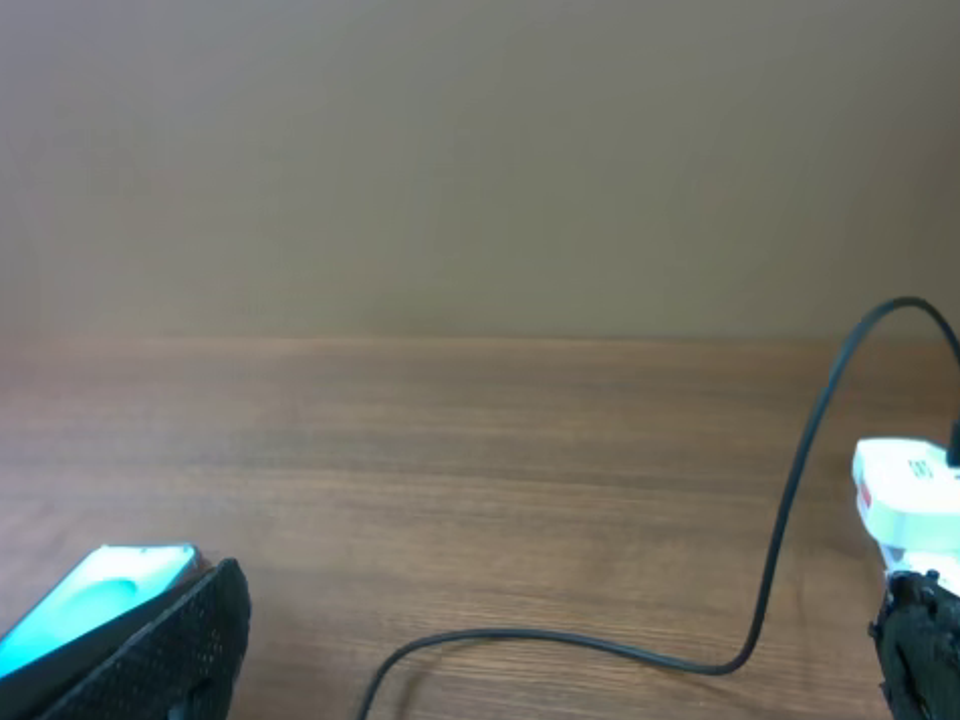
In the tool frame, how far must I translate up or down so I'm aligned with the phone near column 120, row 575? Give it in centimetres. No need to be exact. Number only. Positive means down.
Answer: 19
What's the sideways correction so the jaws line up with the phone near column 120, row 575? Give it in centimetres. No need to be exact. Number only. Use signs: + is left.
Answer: 25
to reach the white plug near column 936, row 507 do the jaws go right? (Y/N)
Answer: Y
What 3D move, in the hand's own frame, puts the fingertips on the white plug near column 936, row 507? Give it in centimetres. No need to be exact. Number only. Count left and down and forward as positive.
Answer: (-18, 12, 19)
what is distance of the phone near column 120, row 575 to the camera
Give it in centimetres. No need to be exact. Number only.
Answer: 36
